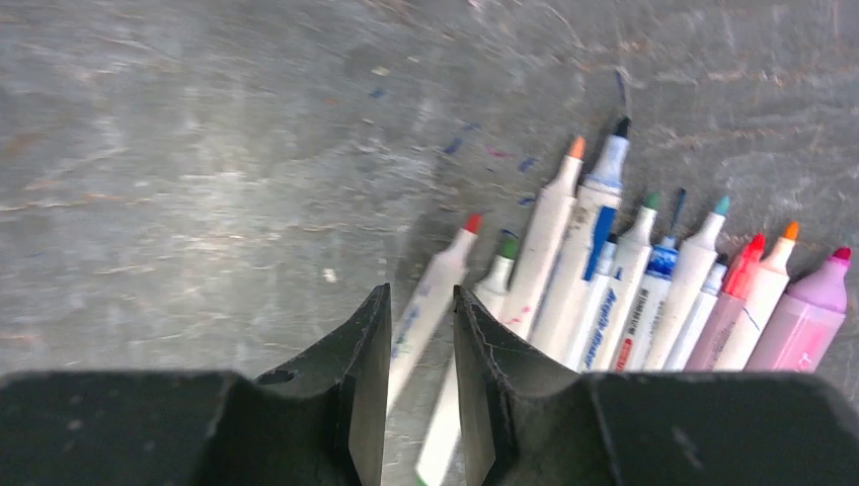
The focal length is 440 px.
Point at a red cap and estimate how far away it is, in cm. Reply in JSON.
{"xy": [747, 263], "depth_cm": 17.2}
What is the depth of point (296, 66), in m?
0.145
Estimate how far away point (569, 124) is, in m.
0.157
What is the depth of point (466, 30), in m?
0.146
